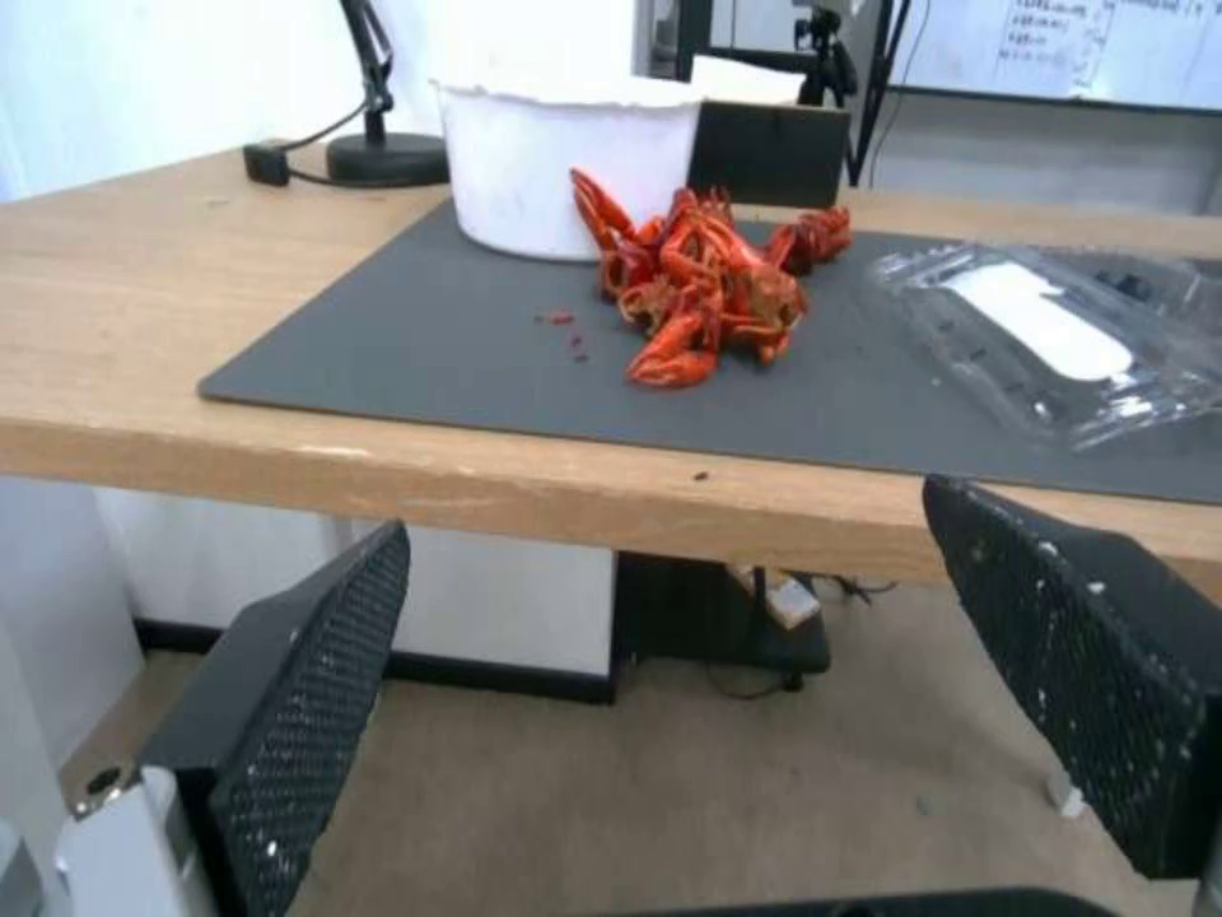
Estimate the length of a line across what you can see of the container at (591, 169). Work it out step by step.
True size ~ 18.1 cm
Edge pixels: (449, 169), (688, 169)
Size in the image = 688 - 449 = 239 px
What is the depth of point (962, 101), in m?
2.67
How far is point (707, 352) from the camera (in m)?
0.32
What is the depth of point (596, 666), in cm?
115.9
